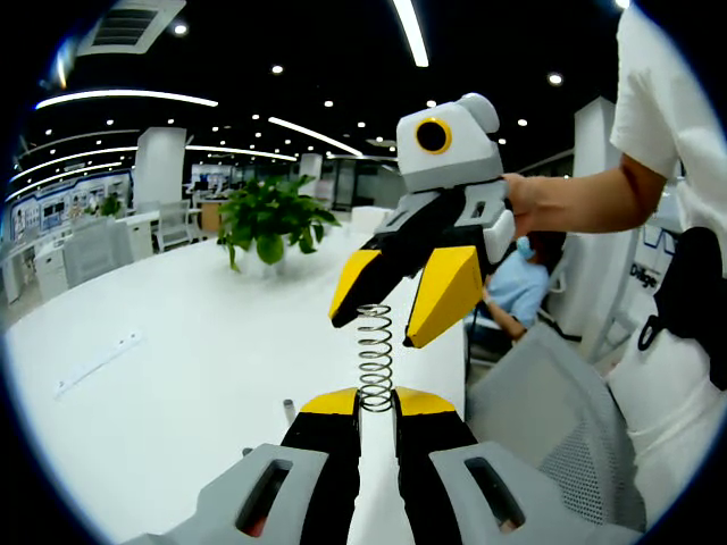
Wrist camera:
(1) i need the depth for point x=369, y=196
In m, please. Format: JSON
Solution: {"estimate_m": 5.693}
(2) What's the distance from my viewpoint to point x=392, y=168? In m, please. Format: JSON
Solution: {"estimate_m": 5.463}
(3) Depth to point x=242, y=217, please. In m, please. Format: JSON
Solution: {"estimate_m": 0.575}
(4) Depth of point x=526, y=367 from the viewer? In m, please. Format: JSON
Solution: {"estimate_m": 0.254}
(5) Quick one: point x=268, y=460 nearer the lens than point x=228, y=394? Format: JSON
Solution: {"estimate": true}
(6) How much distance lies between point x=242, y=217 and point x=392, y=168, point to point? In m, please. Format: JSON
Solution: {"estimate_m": 5.549}
